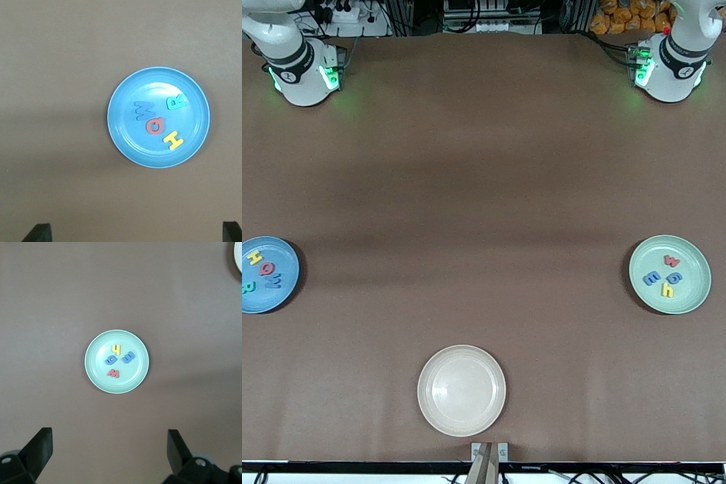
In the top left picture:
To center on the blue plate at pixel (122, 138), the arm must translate left.
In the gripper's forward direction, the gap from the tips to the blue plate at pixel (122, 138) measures 409mm.
